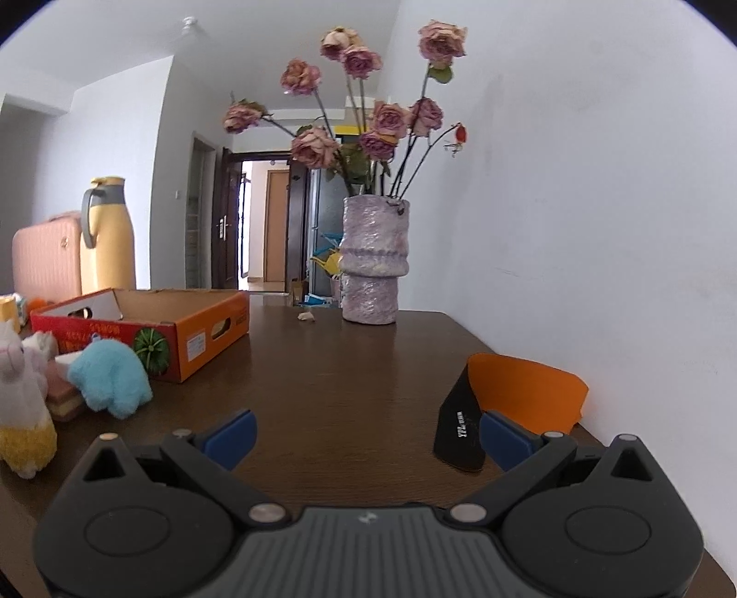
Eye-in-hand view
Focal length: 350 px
Input: i need the depth for the box at (152, 331)
1. 114 centimeters 2. 33 centimeters 3. 211 centimeters 4. 61 centimeters
Output: 2.
Input: Is distance camera to the blue plush at (111, 380) smaller than 50 centimeters?
1. Yes 2. No
Output: 1.
Input: Find the depth of the spot at (648, 282).
1. 151 centimeters 2. 42 centimeters 3. 22 centimeters 4. 80 centimeters
Output: 3.
Input: Depth-wise, the spot at (333, 287) or the spot at (576, 461): which comes first?
1. the spot at (576, 461) 2. the spot at (333, 287)
Output: 1.
